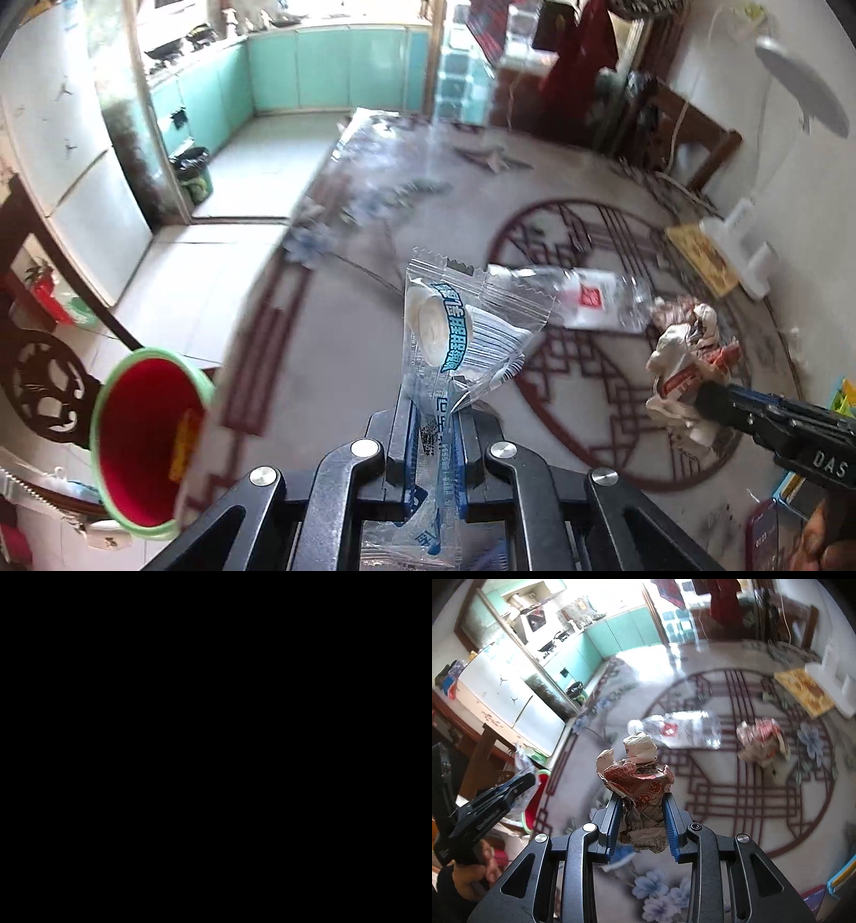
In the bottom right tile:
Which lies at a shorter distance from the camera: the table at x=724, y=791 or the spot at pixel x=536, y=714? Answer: the table at x=724, y=791
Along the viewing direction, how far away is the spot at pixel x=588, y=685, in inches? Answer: approximately 89.1 in
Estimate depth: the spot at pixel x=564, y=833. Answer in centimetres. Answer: approximately 28.3 cm
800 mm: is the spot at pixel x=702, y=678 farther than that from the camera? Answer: no
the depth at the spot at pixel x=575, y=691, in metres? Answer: approximately 1.790 m
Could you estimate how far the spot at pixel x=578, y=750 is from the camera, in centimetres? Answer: approximately 38.7 cm
